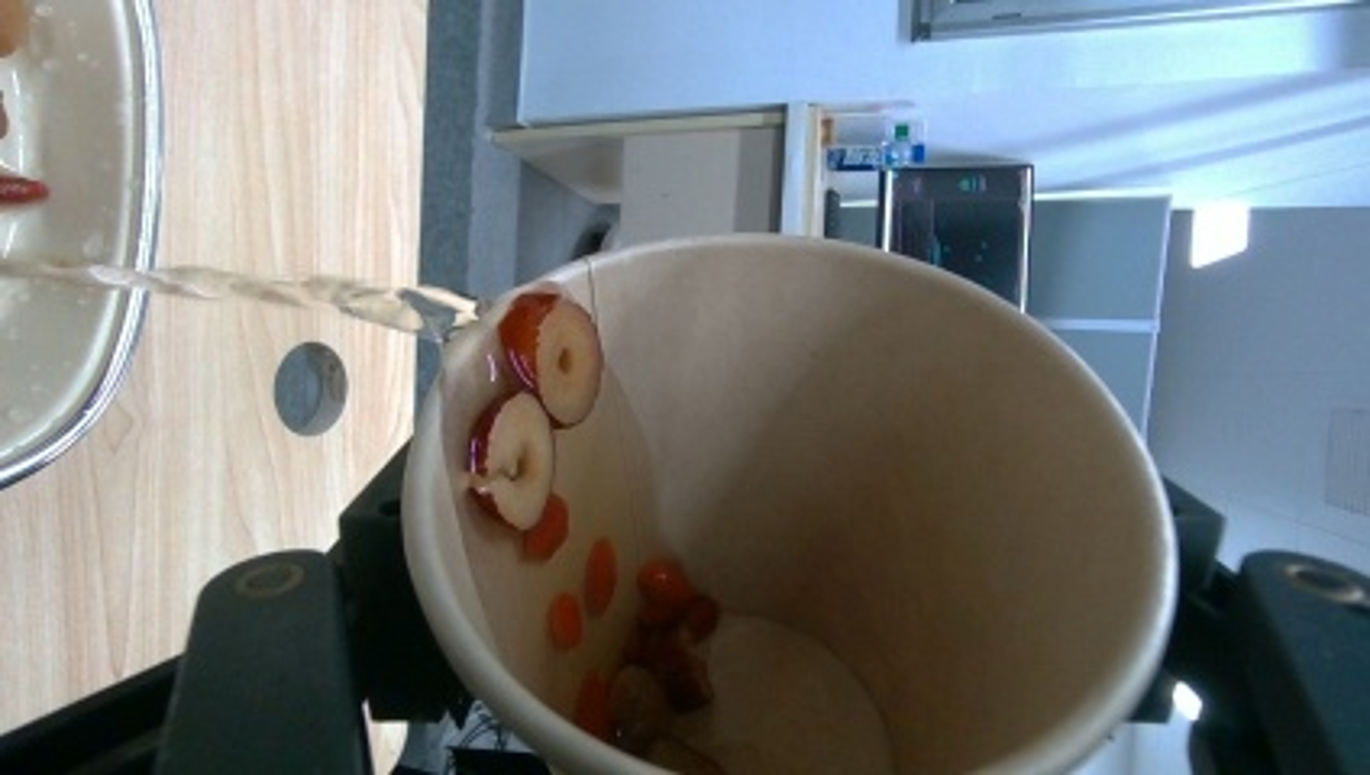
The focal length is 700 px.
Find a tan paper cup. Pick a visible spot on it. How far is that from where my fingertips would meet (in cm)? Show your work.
Where the fingertips would meet: at (738, 428), depth ≈ 11.2 cm
Tan paper cup: at (854, 444), depth ≈ 11.6 cm
Forward = object depth - fingertip depth = 11.6 - 11.2 = 0.4 cm
Right of the fingertips ≈ 2.0 cm
Down from the fingertips ≈ 0.3 cm
Straight-line distance = √(forward² + right² + down²) = √(0.4² + 2.0² + 0.3²) = 2.1 cm
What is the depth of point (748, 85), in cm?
142.7
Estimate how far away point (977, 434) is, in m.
0.093
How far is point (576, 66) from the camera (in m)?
1.529
